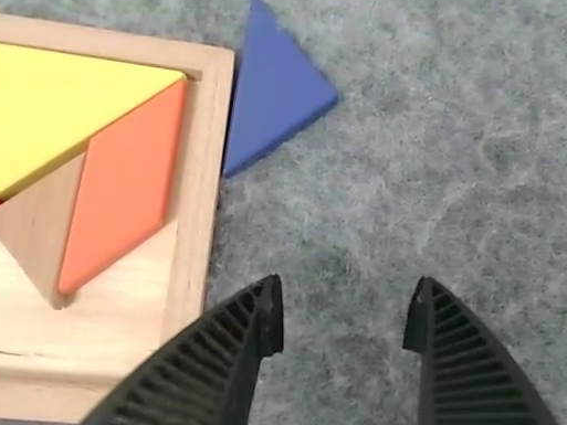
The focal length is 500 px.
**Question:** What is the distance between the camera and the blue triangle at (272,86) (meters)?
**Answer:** Approximately 0.17 meters.

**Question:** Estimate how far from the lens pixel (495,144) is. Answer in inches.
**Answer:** Maybe 7 inches.

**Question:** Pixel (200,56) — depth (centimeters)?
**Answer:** 17 centimeters from the camera.

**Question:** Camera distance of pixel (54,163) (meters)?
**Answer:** 0.16 meters.

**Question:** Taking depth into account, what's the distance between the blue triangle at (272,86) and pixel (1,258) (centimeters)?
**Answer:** Best guess: 10 centimeters.

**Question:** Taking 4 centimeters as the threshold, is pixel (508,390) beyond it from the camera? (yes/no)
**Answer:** Yes

